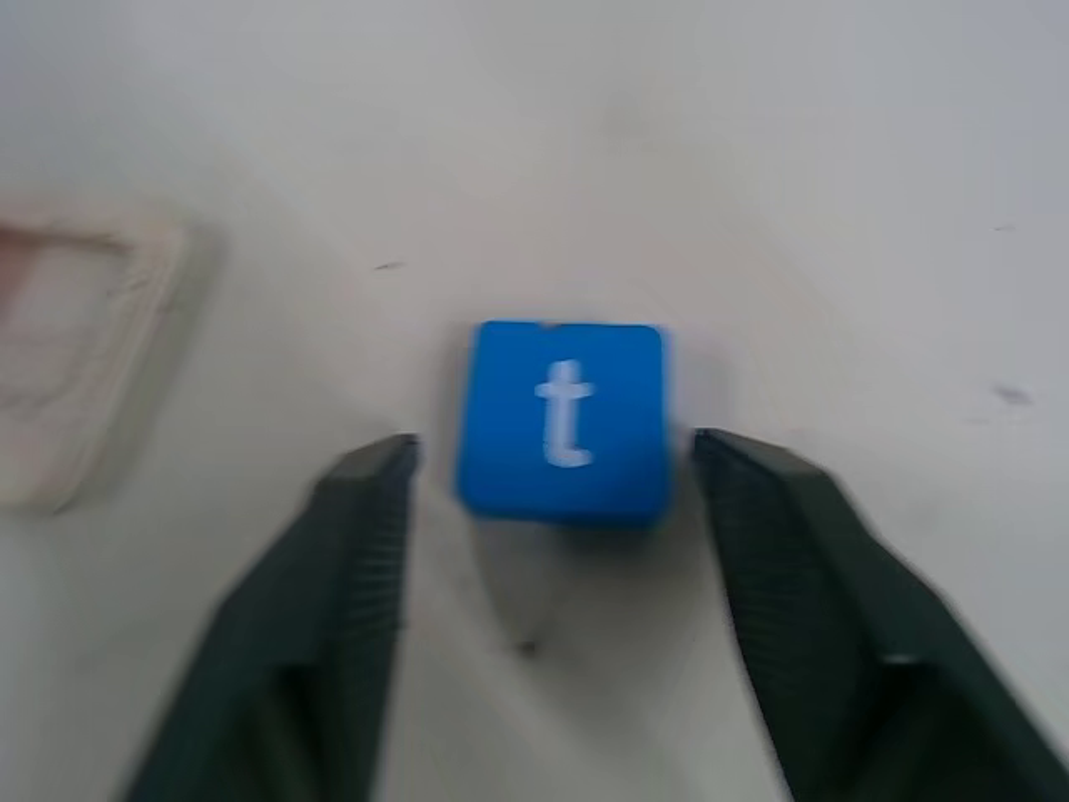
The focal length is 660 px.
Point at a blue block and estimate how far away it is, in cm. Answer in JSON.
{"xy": [565, 421], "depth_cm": 11.7}
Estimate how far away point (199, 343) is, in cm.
14.6
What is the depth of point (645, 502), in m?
0.11
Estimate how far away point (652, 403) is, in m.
0.12
